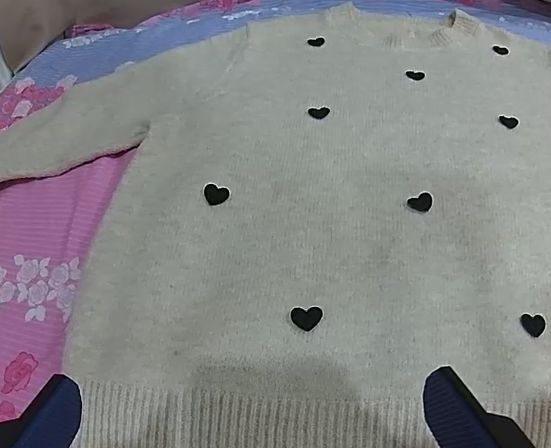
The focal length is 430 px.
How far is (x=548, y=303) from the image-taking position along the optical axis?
0.815ft

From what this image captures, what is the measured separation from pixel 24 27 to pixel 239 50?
1.266 ft

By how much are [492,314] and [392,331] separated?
69mm

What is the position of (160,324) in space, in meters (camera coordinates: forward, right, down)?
(0.270, -0.075, 0.065)

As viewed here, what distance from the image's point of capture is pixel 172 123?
0.40 m

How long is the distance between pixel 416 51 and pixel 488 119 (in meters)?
0.13

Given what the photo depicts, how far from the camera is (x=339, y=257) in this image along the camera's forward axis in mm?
292

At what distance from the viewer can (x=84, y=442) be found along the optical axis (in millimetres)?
223

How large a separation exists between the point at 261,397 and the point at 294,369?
0.084 ft

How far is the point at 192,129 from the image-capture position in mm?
393

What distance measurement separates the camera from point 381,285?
27.5cm

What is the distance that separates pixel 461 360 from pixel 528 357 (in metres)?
0.05

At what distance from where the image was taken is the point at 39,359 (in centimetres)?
27.6

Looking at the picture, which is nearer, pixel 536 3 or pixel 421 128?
pixel 421 128

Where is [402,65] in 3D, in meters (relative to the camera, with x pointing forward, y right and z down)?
(0.430, 0.137, -0.171)

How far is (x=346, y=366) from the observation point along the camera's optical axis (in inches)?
9.64

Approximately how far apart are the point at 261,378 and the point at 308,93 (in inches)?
10.97

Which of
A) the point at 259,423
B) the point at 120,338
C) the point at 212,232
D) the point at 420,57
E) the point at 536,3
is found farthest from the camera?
the point at 536,3

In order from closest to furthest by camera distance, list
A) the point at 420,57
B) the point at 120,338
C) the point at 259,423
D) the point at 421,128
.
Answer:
the point at 259,423 < the point at 120,338 < the point at 421,128 < the point at 420,57

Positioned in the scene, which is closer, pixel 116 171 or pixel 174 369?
pixel 174 369

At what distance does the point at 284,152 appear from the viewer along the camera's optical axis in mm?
361

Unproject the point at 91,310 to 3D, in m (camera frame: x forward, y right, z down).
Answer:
(0.277, -0.128, 0.059)

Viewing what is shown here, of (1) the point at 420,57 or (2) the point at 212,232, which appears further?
(1) the point at 420,57
